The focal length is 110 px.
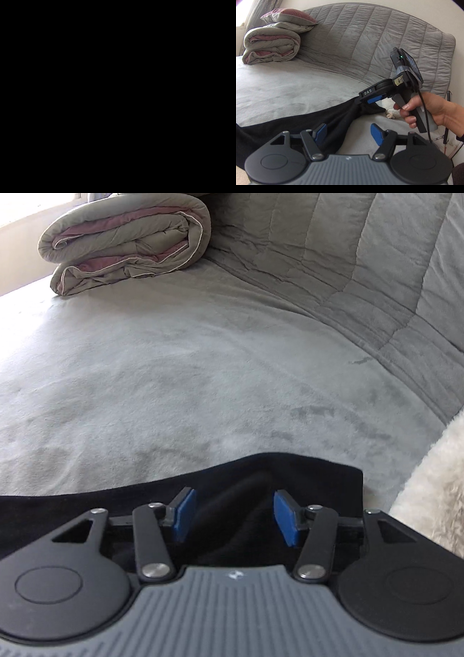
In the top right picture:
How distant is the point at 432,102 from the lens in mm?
162

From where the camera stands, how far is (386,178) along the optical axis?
4.1cm

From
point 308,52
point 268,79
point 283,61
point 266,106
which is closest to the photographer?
point 266,106

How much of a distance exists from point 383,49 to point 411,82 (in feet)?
1.724

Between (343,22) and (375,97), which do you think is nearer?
(375,97)

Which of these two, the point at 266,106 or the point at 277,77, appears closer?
the point at 266,106

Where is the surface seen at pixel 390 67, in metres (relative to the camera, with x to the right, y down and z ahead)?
(0.249, -0.197, 0.582)

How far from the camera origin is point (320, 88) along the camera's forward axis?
1.329 ft

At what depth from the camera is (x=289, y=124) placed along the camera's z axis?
7.46 inches

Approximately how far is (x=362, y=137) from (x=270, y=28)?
875 millimetres

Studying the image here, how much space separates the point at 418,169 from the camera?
4.0 cm

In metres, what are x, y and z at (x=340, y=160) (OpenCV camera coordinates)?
(-0.005, 0.036, 0.057)

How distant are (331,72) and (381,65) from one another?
30.9 cm

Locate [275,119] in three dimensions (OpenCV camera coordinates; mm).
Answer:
(-164, 42, 194)

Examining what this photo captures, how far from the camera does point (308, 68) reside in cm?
62.5

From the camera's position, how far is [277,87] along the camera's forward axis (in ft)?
1.028

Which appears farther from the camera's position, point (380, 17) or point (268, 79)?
point (380, 17)

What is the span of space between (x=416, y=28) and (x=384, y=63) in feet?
1.248

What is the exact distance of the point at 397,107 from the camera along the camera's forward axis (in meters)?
0.234

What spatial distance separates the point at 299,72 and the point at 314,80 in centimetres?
13.2

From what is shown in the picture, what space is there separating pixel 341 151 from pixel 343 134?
3.9cm

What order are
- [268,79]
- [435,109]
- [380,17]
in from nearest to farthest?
[435,109]
[268,79]
[380,17]

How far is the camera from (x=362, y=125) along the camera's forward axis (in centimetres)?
28.0
